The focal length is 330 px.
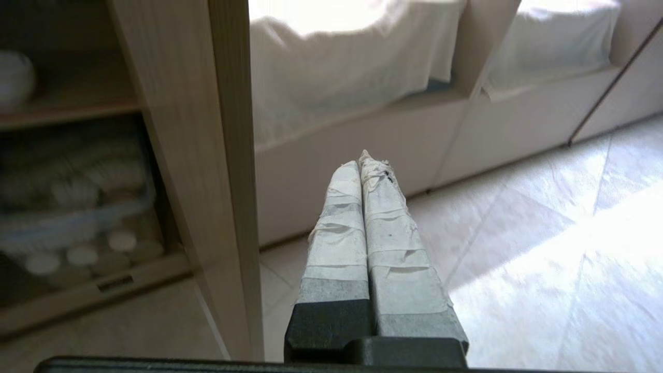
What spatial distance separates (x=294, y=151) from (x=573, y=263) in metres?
0.979

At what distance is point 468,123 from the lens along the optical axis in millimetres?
1037

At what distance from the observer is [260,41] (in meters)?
0.640

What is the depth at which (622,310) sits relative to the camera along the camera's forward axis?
0.969 meters

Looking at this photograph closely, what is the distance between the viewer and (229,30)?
0.131 meters

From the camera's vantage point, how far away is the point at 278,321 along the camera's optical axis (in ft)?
2.809

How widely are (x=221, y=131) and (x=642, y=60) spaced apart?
174.4cm

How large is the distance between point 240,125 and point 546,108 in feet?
4.453

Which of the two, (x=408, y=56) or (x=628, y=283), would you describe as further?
(x=628, y=283)

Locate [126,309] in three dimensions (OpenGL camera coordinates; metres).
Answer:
(-0.530, -0.310, -0.836)

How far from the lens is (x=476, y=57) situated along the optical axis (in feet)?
2.900

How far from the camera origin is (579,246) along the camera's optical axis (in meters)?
1.123

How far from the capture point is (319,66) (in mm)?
725

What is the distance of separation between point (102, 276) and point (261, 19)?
69.0cm

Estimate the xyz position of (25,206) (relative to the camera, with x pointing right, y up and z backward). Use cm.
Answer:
(-64.4, -3.8, -68.1)
